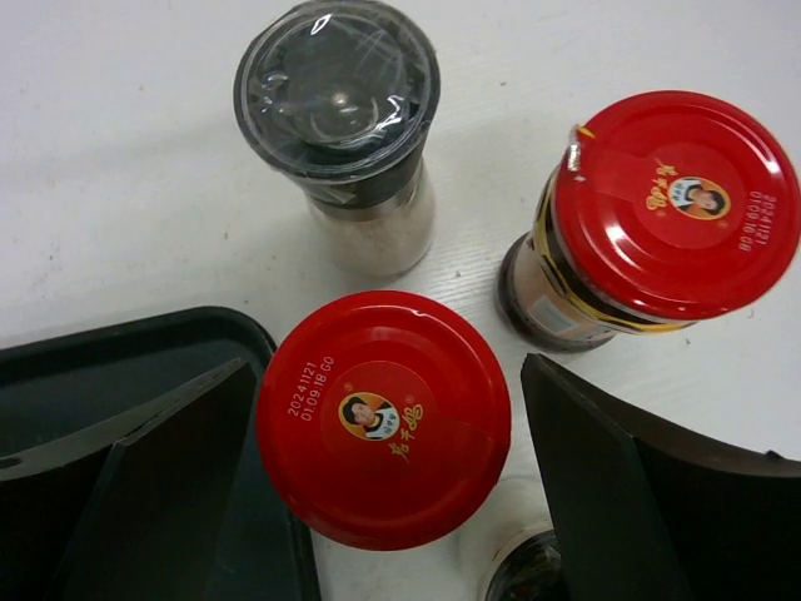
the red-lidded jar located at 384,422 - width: 6.4 centimetres.
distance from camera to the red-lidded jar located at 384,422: 12.6 centimetres.
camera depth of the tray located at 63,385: 26.7 centimetres.
